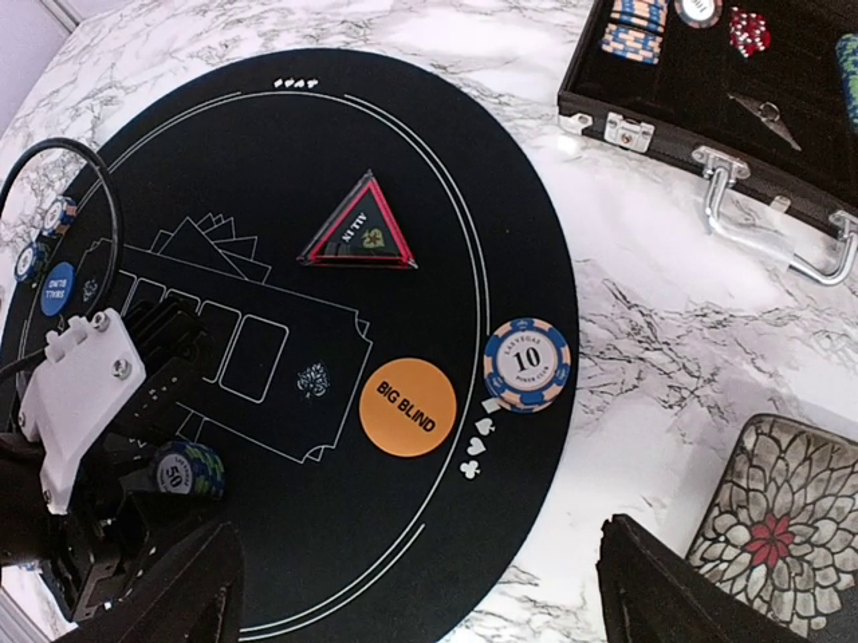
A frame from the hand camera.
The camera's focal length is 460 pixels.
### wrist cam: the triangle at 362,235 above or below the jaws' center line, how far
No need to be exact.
2 cm up

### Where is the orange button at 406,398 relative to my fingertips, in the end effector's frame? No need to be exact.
1 cm to the left, 5 cm down, 12 cm forward

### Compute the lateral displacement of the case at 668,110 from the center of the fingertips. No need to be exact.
14 cm to the right

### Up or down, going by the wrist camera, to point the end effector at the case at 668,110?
up

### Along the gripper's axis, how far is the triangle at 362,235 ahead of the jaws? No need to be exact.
19 cm

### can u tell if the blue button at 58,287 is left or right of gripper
left

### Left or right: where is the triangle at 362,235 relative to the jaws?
left

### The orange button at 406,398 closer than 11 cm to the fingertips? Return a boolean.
false

